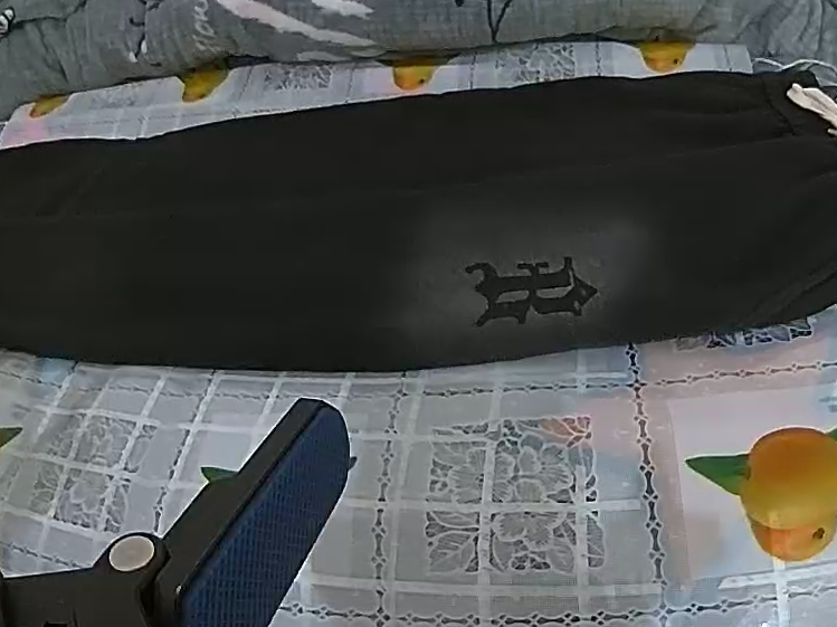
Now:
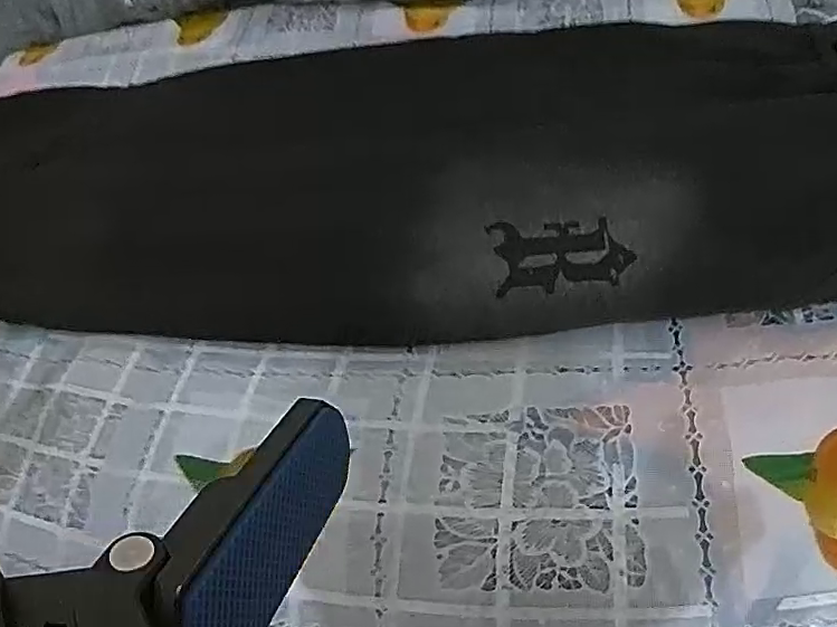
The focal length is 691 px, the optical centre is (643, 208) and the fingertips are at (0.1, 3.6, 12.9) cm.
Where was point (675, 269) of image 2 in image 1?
[632, 300]
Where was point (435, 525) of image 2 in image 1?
[426, 518]
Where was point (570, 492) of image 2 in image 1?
[539, 489]
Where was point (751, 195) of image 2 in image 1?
[699, 234]
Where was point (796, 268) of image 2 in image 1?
[737, 295]
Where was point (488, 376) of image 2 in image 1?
[471, 394]
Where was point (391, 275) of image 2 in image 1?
[382, 310]
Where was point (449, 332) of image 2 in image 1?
[437, 358]
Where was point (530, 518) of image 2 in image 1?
[505, 510]
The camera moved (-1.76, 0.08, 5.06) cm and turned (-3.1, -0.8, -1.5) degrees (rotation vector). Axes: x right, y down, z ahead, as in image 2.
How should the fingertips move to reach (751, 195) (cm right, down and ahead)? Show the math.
In image 1: (699, 234)
Lens distortion: small
With the camera's turn undone = (699, 234) rotated by (3.1, 0.8, 1.5) degrees = (708, 198)
Parallax in x = 708 - 751 = -43 px
Pixels from centre = 708 - 643 = 65 px
Depth = (focal length * move right - pixels from centre * move ahead) / parallax = (691 * (-1.76) - 65 * 5.06) / (-43) = (-1216.16 - 328.9) / (-43) = -1545.06 / (-43) = 35.9 cm
Right of the camera = (x - centre x) * depth / focal length = (751 - 643) * 35.9 / 691 = 5.6 cm
Down from the camera = (y - centre y) * depth / focal length = (195 - 208) * 35.9 / 691 = -0.7 cm
From the fingertips = (right, down, depth) - fingertips = (5.6, -0.7, 35.9) - (0.1, 3.6, 12.9) = (5.5, -4.3, 23.0) cm
Between the fingers? no
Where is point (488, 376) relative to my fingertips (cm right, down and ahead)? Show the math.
In image 1: (471, 394)
Lens distortion: too large to triangulate
Depth ~ 28.8 cm
Right of the camera ~ -6.7 cm
Down from the camera ~ 7.3 cm
From the fingertips = (right, down, depth) - fingertips = (-6.7, 7.3, 28.8) - (0.1, 3.6, 12.9) = (-6.8, 3.7, 15.9) cm
Between the fingers? no
